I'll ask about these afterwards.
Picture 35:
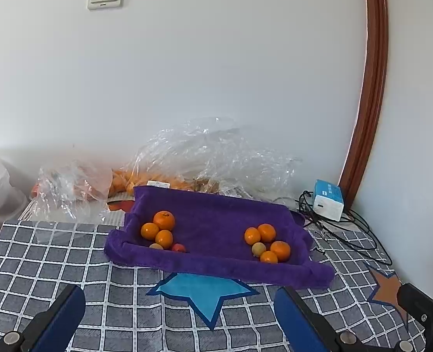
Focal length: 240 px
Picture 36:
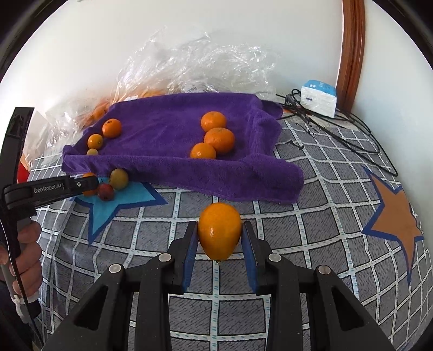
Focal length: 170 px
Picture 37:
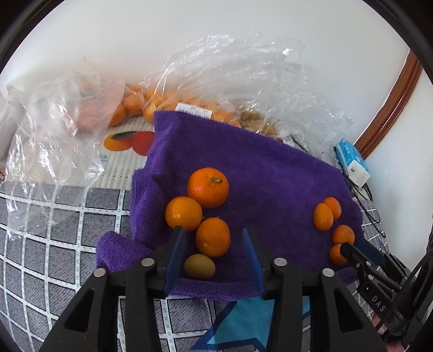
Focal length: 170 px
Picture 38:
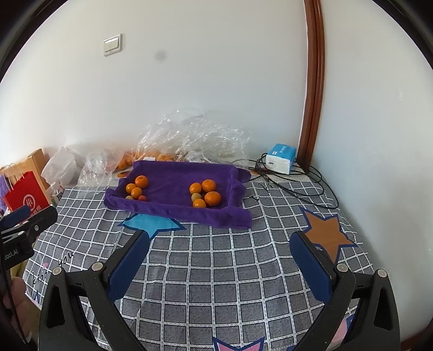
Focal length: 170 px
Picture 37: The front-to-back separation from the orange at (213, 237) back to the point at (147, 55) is 80 mm.
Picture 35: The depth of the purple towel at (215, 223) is 497 mm.
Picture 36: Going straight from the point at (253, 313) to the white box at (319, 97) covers 404 mm.
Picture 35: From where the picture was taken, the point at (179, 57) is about 547 mm away.
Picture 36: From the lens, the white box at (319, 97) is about 288 mm away.
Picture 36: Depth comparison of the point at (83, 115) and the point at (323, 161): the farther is the point at (83, 115).
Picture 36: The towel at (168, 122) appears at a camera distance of 289 mm.
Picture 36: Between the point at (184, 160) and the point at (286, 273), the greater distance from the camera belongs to the point at (184, 160).
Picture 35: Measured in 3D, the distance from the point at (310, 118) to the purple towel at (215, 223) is 441 mm.
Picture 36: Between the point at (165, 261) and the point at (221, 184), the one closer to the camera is the point at (165, 261).
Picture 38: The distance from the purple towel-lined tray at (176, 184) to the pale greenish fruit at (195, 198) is 111 mm.
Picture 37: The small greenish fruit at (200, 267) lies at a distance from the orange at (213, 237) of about 27 mm.
